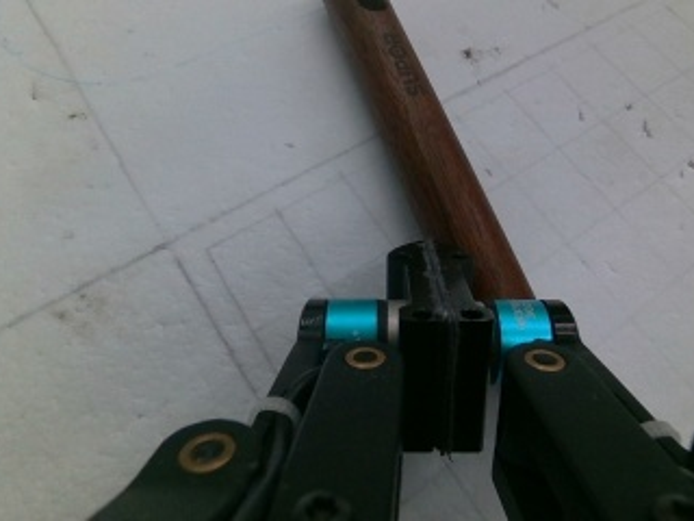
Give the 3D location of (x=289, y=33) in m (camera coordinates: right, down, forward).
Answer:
(-0.017, -0.069, 0.142)

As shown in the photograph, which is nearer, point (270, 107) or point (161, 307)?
point (161, 307)

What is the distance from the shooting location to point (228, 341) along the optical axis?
4.13 inches

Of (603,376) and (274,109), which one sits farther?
(274,109)

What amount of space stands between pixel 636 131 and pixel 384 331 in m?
0.110

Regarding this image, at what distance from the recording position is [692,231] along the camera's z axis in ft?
0.398

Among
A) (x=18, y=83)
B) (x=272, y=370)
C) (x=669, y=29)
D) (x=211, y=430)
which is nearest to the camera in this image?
(x=211, y=430)

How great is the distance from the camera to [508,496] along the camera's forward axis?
0.071 meters

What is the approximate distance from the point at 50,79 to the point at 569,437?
0.149 meters

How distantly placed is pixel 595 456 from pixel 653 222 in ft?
0.317

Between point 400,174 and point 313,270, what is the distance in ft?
0.111

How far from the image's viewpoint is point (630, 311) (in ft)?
0.367

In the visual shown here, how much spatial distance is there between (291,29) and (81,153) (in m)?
0.069

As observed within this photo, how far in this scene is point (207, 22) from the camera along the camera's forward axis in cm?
14.3

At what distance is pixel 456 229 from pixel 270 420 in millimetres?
50

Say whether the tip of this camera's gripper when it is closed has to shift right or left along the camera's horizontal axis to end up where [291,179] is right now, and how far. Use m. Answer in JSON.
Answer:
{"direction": "left", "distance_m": 0.032}

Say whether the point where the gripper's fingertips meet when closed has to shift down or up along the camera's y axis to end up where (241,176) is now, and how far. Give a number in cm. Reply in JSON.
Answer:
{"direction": "up", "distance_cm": 2.8}

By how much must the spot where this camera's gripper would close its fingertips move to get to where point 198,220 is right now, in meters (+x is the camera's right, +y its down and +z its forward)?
(-0.054, -0.016, 0.005)

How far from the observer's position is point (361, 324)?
7.9cm

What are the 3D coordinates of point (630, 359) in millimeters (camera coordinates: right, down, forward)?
(68, 24, 107)

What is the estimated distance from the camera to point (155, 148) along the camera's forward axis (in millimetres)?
124

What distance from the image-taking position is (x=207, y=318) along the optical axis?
0.351 feet

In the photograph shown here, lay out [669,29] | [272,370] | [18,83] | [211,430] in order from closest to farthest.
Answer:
[211,430]
[272,370]
[18,83]
[669,29]

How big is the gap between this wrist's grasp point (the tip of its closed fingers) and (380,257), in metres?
0.012

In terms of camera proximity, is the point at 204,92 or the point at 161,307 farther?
the point at 204,92

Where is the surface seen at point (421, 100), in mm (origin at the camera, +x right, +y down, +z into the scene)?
(16, -33, 96)

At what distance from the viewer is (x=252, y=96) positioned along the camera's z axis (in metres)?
0.132
